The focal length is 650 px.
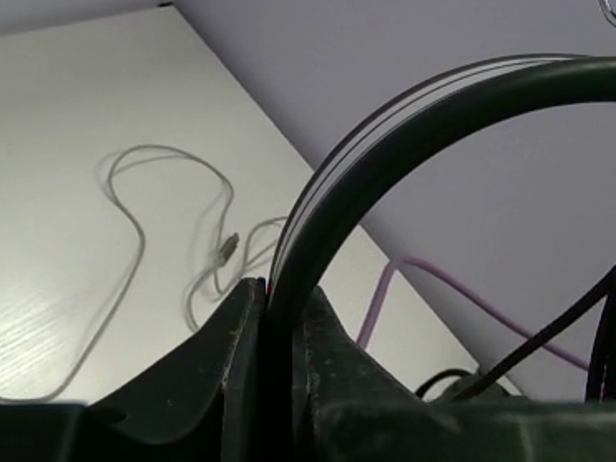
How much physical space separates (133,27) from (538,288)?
2.154 ft

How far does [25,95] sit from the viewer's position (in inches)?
28.85

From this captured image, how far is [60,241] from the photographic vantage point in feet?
2.162

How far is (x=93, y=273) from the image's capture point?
661 millimetres

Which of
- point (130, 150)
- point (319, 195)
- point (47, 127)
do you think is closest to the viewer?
point (319, 195)

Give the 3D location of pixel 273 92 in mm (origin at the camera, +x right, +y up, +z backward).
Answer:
(-52, 206, -962)

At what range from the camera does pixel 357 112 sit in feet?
2.948

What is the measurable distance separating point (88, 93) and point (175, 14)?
25.2 cm

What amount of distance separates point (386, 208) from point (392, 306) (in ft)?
0.466

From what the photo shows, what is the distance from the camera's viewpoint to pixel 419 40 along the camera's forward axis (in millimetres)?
810

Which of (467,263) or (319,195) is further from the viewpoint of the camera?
(467,263)

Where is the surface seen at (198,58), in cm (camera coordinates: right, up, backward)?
(-16.0, 25.1, -94.5)

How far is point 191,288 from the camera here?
0.719 m

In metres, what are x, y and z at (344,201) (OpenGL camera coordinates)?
(0.006, 0.005, -0.112)

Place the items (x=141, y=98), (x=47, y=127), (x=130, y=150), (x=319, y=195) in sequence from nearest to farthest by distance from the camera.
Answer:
(x=319, y=195), (x=47, y=127), (x=130, y=150), (x=141, y=98)

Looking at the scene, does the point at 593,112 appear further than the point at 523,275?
No

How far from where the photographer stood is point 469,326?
3.049 feet

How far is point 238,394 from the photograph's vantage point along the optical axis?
0.085m

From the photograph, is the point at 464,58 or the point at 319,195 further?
the point at 464,58

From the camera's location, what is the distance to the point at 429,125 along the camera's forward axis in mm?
108

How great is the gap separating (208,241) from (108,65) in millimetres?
273

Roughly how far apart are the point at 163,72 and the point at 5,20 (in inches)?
8.15

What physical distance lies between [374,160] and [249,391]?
0.043m
